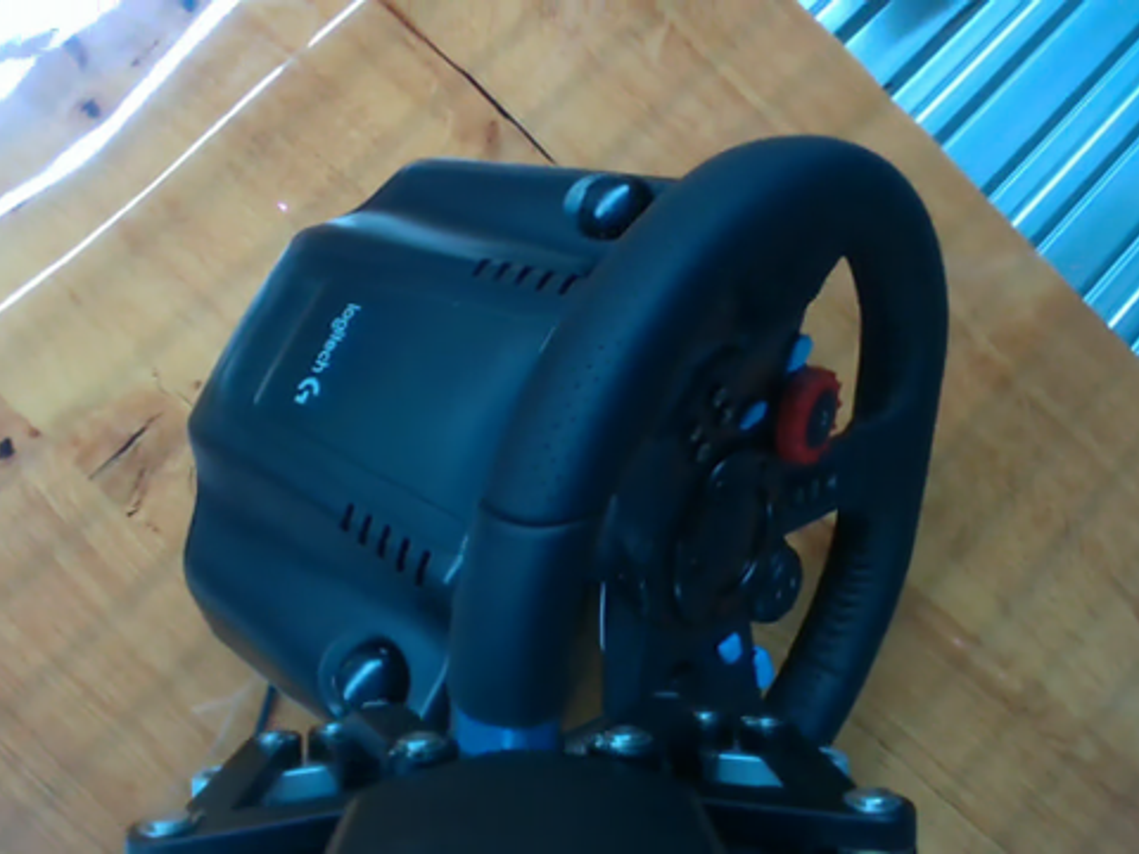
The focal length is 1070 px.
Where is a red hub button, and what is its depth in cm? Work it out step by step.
Location: (803, 418)
Edge pixels: (794, 462), (818, 368)
Span in the image = √((818 - 794)² + (462 - 368)²) = 97 px
Physical span ≈ 3.4 cm
Distance from the camera = focal length × physical span / span in the image = 1070 × 3.4 / 97 = 37.5 cm
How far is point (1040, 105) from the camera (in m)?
0.618
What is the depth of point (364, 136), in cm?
53.7
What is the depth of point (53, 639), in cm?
48.4
